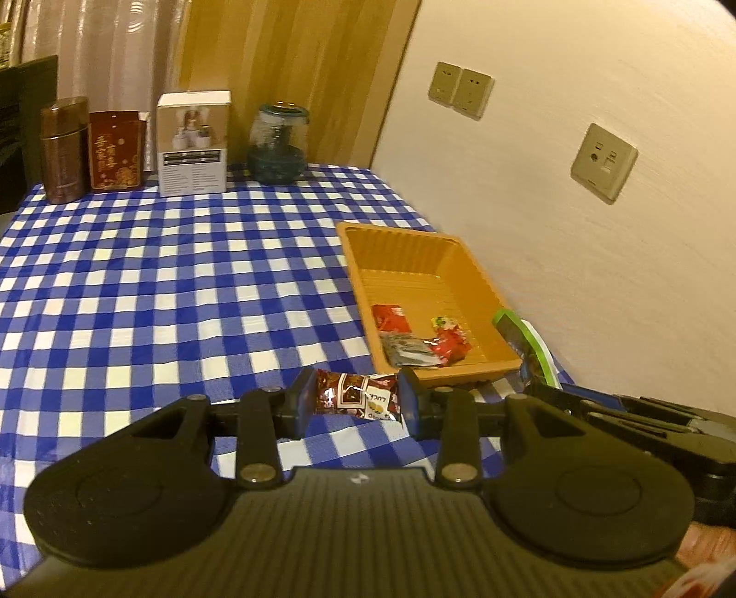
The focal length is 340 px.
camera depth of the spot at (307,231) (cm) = 57.2
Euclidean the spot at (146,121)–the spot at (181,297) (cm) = 39.2
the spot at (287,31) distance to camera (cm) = 55.5
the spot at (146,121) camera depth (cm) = 50.5
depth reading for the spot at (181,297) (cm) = 39.4
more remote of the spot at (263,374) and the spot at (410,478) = spot at (263,374)
